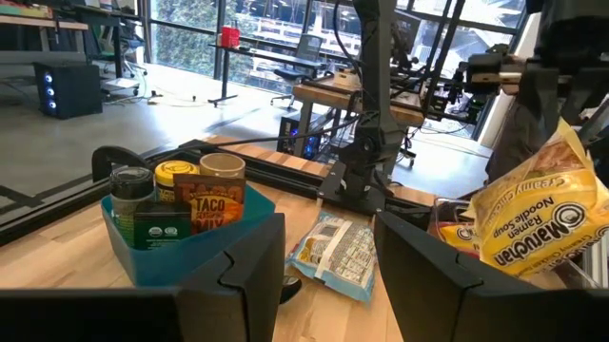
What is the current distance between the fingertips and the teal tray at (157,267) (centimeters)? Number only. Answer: 27.7
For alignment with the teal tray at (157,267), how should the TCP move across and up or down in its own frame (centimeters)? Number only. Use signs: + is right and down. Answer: [-16.5, 14.4]
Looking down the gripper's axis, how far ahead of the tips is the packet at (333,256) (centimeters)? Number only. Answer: 23.4
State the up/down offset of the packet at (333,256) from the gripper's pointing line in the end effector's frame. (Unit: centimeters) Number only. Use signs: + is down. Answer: 17.5
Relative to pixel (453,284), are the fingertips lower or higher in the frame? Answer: higher
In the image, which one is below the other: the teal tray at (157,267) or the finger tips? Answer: the teal tray at (157,267)
